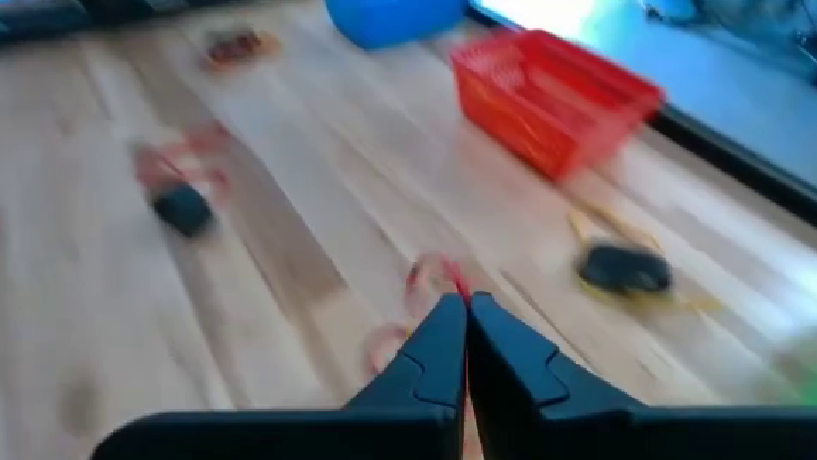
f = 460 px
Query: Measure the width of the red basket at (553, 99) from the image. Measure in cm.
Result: 15 cm
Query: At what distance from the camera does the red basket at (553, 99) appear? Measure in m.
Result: 0.44 m
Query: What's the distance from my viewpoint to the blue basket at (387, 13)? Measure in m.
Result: 0.48 m
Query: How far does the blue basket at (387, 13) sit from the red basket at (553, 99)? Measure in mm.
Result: 197 mm
